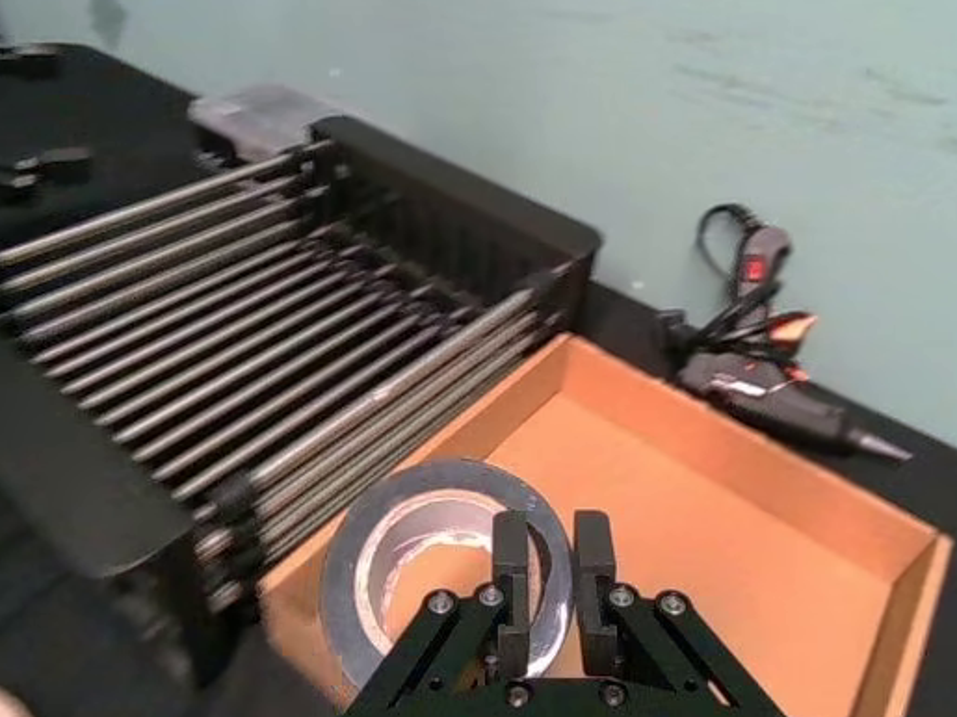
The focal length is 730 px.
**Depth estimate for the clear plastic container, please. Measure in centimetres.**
55.7

